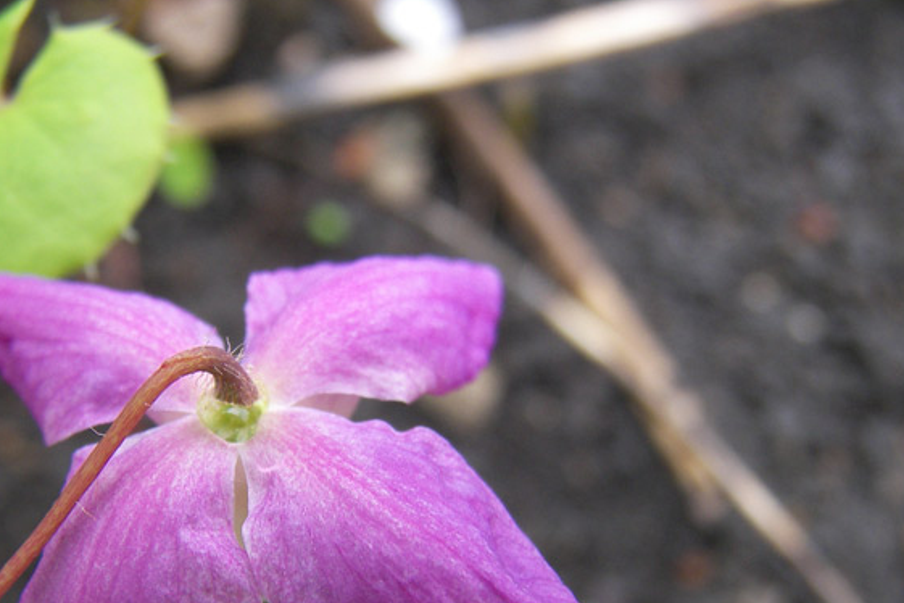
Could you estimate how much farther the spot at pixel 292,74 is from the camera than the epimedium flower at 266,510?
Approximately 3 inches.
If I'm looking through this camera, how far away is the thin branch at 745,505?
Approximately 5 inches.
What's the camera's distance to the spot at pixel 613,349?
Approximately 5 inches.
